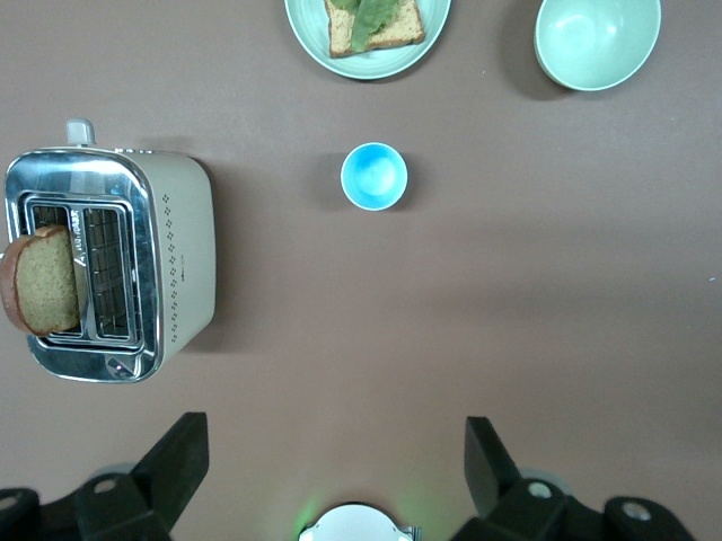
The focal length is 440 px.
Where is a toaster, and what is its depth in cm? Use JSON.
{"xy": [133, 207], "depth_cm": 42.8}
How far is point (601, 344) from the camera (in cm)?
63.0
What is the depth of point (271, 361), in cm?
65.6
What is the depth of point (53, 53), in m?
0.563
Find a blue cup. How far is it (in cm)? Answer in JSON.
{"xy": [375, 175], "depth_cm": 58.0}
